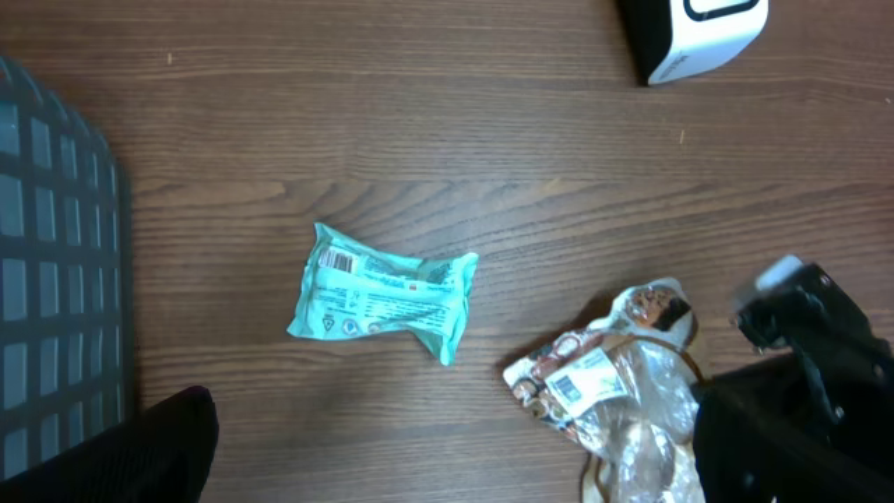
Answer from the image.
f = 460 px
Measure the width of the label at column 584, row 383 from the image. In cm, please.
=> Something like 4.9 cm.
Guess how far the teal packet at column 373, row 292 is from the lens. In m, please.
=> It's about 0.326 m away.
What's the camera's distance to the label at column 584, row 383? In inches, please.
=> It's 13.7 in away.
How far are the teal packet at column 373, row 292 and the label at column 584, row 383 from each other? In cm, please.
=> Best guess: 17.5 cm.
